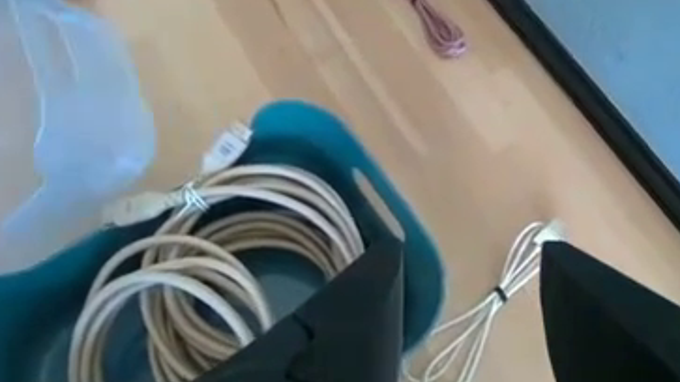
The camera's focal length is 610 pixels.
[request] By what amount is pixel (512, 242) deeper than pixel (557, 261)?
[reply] 0.400 meters
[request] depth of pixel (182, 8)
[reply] 0.591 meters
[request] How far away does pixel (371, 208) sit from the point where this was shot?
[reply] 0.420 meters
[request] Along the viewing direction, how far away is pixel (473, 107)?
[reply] 0.546 meters
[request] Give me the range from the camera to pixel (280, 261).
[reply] 0.485 meters
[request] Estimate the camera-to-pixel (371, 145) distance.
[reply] 0.532 meters
